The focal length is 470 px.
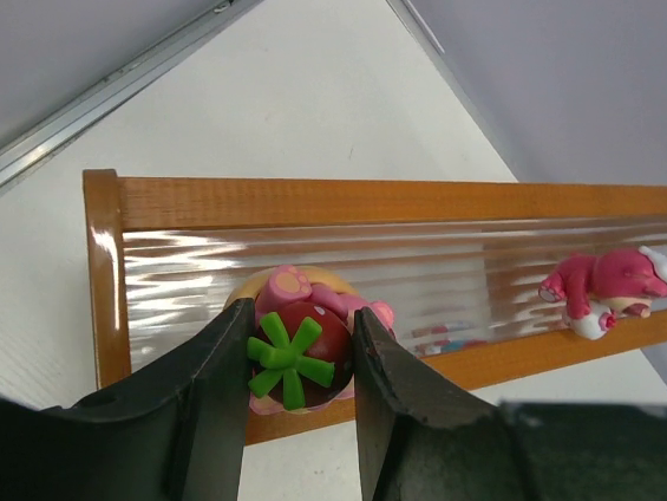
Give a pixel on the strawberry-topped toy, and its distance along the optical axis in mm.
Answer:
(298,352), 128 mm

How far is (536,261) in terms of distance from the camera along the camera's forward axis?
0.265m

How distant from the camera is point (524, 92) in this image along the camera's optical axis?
63.1 centimetres

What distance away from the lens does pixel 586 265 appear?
248 millimetres

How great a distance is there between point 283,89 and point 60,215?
27.0 centimetres

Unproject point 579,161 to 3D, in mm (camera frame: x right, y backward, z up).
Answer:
(338, -648, 123)

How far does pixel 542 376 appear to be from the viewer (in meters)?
0.667

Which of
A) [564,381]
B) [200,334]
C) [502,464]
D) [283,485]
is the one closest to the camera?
[502,464]

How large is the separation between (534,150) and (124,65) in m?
0.549

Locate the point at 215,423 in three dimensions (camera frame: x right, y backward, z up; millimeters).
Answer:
(-23, -90, -34)

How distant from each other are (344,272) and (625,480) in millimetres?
180

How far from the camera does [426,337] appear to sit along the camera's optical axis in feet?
0.740

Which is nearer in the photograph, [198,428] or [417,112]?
[198,428]

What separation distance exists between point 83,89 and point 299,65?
9.17 inches

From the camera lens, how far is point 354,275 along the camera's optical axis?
0.212 m

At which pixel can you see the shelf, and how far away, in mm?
[416,202], 225 mm

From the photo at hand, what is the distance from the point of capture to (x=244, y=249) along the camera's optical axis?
18.9 cm

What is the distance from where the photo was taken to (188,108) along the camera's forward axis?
475 mm

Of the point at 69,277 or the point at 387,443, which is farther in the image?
the point at 69,277
